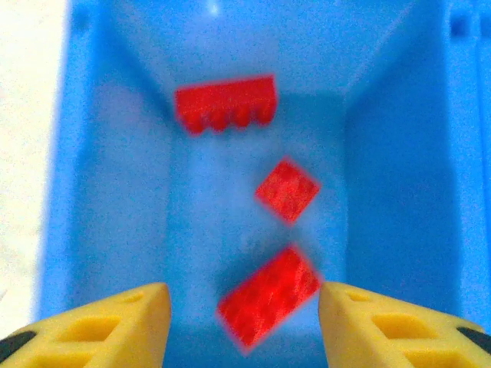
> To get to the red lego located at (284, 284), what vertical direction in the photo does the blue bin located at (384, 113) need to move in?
down
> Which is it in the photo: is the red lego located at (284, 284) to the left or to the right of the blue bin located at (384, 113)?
left
